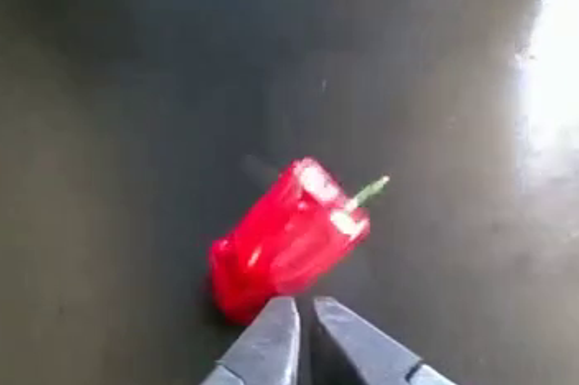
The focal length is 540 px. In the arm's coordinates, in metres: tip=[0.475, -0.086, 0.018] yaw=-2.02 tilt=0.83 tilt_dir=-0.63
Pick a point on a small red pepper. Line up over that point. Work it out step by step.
Small red pepper: pixel (290, 241)
Going straight down, the gripper lands at: (290, 341)
Offset right in the image ≈ -0.007 m
Offset up in the image ≈ 0.014 m
Image right, in the arm's axes = (cos(yaw), sin(yaw)) = (cos(-2.02), sin(-2.02)) = (-0.434, -0.901)
Image up, in the arm's axes = (-sin(yaw), cos(yaw)) = (0.901, -0.434)
Move = offset right × image right + offset up × image up = -0.007 × (-0.434, -0.901) + 0.014 × (0.901, -0.434) = (0.016, 0.000) m
Goal = tip + move = (0.475, -0.086) + (0.016, 0.000) = (0.491, -0.086) m
Length of the move = √(0.016² + 0.000²) = 0.016 m
Lined up already (within 0.02 m)? 0.016 < 0.02, so yes
